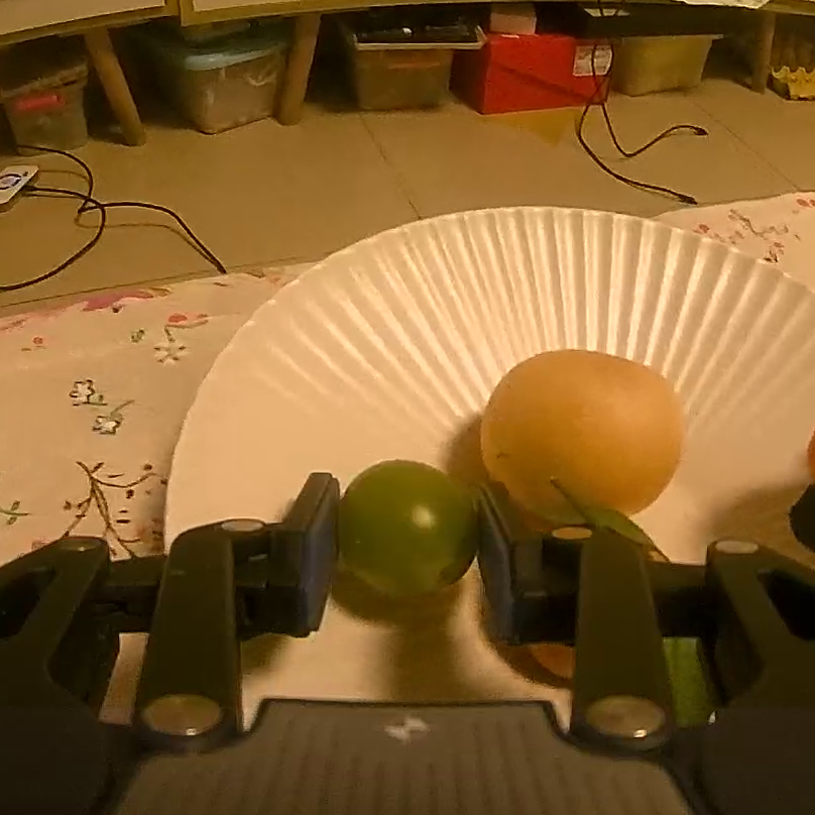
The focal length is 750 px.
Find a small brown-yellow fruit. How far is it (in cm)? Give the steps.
Location: (588, 428)
Endpoints: (582, 351), (582, 501)
Size in the image = 501 − 351 = 150 px
True size ≈ 3.6 cm
Distance = focal length × true size / size in the image = 750 × 3.6 / 150 = 18.0 cm
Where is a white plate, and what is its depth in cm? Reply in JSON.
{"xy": [380, 355], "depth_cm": 21.0}
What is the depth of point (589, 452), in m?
0.166
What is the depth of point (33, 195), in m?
0.905
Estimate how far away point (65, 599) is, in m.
0.078
